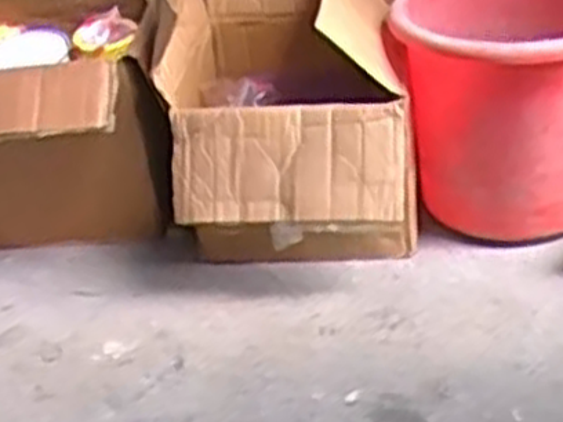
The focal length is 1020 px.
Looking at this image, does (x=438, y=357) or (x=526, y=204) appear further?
(x=526, y=204)

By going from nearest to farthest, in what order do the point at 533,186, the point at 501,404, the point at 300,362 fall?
the point at 501,404, the point at 300,362, the point at 533,186

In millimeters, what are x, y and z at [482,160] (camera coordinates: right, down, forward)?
(309, -78, 1560)

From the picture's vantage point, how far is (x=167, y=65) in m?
1.580

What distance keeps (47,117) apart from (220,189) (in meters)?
0.267

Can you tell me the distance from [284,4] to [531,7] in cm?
43.9

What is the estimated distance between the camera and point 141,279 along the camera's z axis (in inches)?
63.96

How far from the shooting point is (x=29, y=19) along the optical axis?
1782 millimetres

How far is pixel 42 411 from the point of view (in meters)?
1.381

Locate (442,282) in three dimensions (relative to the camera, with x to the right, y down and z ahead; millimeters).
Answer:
(246, 109, 1548)

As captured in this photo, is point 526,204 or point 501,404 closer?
point 501,404

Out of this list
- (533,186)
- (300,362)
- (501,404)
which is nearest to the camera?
(501,404)

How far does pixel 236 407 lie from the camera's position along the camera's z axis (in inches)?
52.12

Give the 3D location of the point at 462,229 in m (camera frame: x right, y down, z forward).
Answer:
(0.296, 0.030, 1.649)

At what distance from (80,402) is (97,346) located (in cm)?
11.8

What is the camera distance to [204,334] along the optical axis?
1473mm

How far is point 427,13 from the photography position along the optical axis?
1.684 meters

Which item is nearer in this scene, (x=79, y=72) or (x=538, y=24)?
(x=79, y=72)

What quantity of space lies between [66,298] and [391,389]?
562 mm

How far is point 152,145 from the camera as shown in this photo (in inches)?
67.89

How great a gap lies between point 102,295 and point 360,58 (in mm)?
544

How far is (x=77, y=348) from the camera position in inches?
58.79

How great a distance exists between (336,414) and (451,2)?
760 millimetres
